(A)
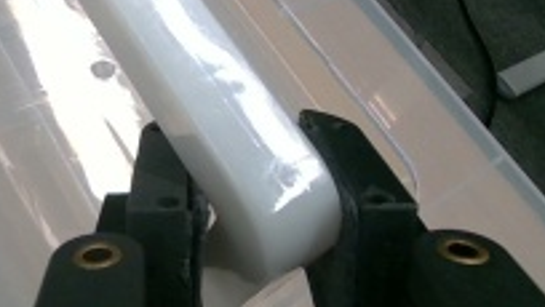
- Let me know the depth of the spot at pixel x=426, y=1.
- 146.8cm
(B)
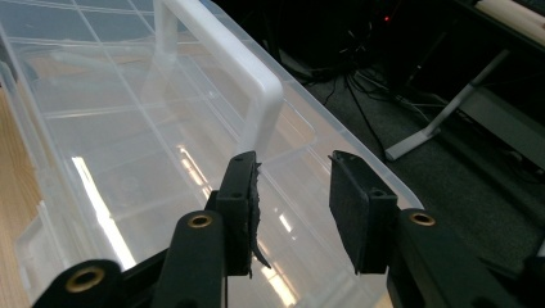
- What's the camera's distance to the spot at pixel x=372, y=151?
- 143.6cm
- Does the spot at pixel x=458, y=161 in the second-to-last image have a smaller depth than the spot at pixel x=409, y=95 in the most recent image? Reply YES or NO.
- YES
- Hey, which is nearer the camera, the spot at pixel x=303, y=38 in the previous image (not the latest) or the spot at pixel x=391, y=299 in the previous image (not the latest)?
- the spot at pixel x=391, y=299 in the previous image (not the latest)
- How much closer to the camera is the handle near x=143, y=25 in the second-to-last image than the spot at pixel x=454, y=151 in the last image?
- 149.9cm
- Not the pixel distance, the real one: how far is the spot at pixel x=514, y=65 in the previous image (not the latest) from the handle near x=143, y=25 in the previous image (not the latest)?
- 146.5cm
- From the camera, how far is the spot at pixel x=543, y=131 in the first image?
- 138.0cm
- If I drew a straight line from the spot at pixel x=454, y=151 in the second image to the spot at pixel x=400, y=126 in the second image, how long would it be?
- 33.1cm
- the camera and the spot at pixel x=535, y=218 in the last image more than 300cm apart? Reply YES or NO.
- NO
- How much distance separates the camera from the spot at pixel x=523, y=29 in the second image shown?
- 78.6cm
